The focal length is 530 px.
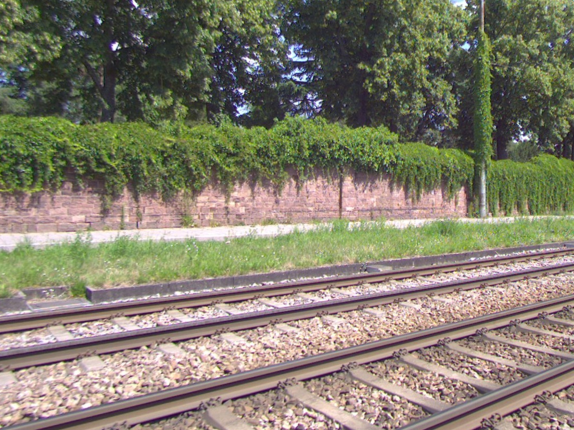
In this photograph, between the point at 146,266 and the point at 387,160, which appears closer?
the point at 146,266

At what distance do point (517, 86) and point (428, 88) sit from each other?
5108 millimetres

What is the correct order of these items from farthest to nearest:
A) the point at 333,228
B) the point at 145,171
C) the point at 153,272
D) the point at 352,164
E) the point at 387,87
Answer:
the point at 387,87
the point at 352,164
the point at 145,171
the point at 333,228
the point at 153,272

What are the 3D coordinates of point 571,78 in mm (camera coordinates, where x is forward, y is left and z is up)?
(28209, -16273, 7545)

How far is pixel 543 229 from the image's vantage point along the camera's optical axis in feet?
48.8

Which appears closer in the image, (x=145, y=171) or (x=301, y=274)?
(x=301, y=274)

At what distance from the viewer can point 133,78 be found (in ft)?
63.7

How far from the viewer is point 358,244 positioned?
11155 mm

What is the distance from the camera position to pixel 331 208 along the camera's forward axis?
63.5ft

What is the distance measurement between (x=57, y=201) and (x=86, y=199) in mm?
680

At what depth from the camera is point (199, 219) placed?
1671cm

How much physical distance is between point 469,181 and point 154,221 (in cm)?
1425

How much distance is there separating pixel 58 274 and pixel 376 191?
47.3 feet

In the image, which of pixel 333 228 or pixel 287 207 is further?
pixel 287 207

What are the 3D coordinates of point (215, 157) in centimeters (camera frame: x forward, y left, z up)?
(1623, 208, 166)

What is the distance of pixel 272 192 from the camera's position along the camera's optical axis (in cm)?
1804

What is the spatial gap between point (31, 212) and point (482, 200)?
1756 centimetres

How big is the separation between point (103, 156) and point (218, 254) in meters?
6.89

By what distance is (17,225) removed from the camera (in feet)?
46.6

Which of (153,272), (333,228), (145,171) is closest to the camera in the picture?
(153,272)

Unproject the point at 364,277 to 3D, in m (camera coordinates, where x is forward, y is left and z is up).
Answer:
(8.80, -1.30, -1.01)

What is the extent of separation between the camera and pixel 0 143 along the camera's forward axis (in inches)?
539

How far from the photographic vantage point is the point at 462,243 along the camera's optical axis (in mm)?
11900
